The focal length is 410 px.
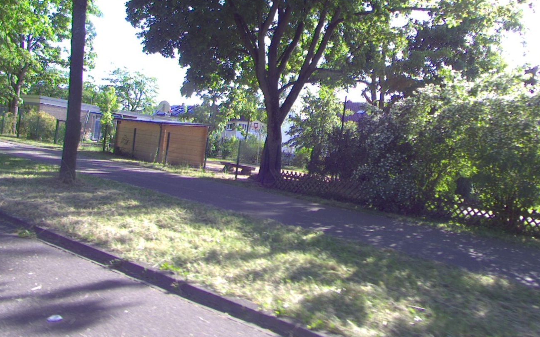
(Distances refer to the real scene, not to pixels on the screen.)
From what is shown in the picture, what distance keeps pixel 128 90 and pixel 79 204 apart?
7445 centimetres

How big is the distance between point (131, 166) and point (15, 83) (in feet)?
64.9

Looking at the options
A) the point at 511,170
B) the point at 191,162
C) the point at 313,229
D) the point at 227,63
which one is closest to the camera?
the point at 313,229

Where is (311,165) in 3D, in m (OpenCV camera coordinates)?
(1.62, -0.12, 15.89)

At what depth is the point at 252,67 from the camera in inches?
697

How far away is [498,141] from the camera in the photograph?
9548mm

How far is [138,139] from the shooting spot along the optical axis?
21.4 metres

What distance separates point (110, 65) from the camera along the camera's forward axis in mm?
77180

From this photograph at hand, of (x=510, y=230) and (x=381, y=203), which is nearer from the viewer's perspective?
(x=510, y=230)

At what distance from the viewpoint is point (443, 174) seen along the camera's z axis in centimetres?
1281

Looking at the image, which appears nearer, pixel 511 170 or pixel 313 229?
pixel 313 229

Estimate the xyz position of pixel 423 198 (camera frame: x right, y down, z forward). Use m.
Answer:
(4.34, 0.81, 11.46)

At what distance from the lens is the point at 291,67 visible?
23634 millimetres

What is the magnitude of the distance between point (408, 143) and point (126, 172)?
30.8 feet

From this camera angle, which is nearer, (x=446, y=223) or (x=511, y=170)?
(x=511, y=170)

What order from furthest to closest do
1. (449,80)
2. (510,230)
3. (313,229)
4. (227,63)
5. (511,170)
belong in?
(227,63)
(449,80)
(510,230)
(511,170)
(313,229)

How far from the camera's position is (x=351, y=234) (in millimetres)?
7928

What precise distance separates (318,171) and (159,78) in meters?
71.1

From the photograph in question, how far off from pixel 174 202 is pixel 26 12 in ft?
44.8

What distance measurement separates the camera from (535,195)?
9.24m

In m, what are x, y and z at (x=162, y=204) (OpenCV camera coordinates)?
(-2.15, 0.70, 8.46)

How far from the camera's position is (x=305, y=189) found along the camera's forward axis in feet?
50.3

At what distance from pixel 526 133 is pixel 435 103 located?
8.08 ft
